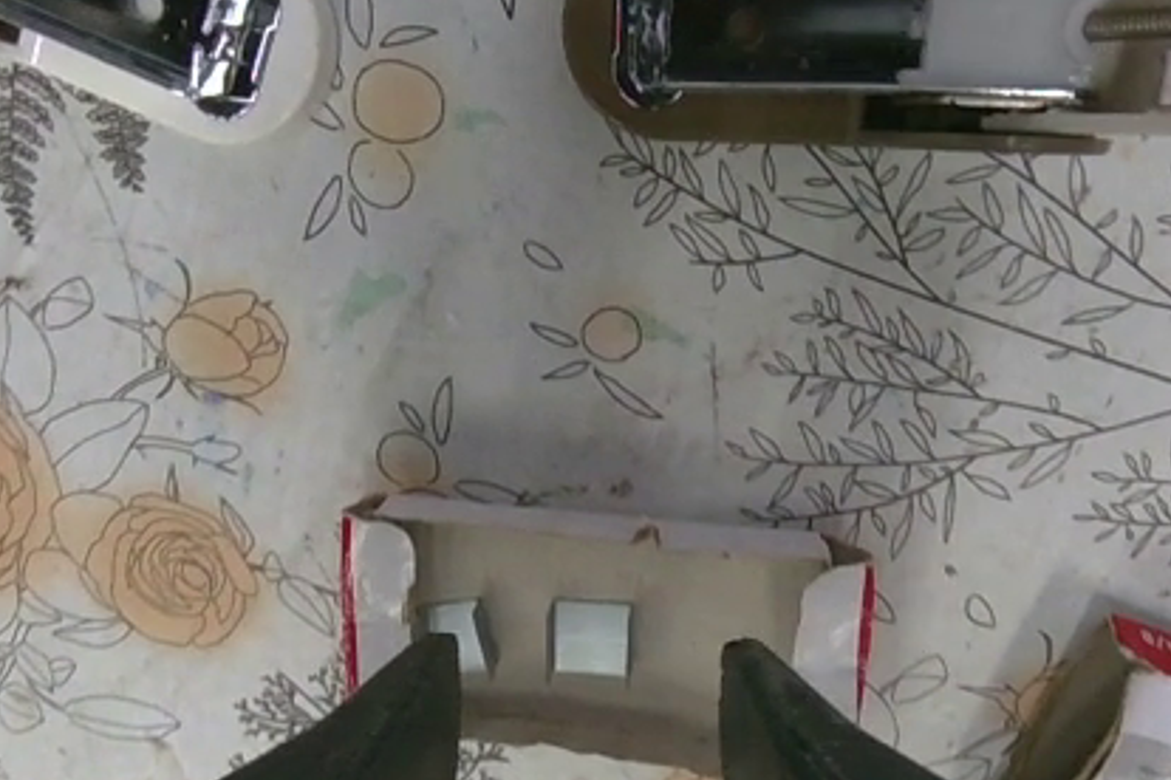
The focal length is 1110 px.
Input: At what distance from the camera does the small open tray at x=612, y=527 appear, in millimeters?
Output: Around 162 millimeters.
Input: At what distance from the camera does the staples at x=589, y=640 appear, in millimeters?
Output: Around 173 millimeters.
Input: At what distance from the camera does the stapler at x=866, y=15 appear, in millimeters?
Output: Around 125 millimeters.
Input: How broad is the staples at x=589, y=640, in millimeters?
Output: Around 12 millimeters.
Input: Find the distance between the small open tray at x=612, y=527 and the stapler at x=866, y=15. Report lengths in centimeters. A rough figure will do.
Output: Around 7 centimeters.
